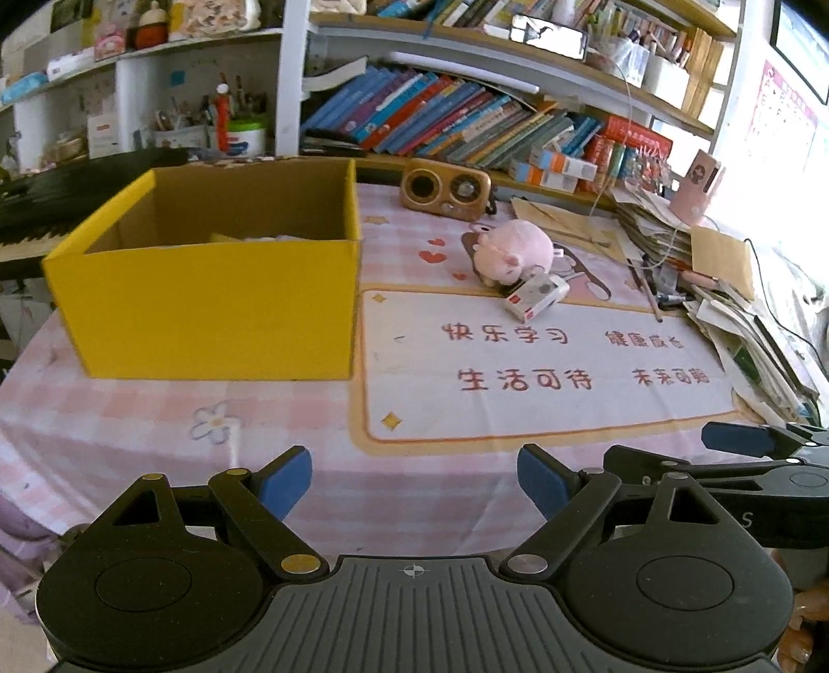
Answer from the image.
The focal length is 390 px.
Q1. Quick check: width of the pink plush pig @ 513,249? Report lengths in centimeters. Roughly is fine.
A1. It's about 6 centimeters across.

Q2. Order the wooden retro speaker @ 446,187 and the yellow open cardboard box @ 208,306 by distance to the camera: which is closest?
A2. Going with the yellow open cardboard box.

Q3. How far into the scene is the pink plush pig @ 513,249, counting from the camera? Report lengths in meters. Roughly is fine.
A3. Roughly 0.39 meters.

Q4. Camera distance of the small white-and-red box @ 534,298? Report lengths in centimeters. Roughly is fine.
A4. Approximately 39 centimeters.

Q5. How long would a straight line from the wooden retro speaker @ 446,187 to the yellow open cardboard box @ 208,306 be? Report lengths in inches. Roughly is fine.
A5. Estimated: 17 inches.

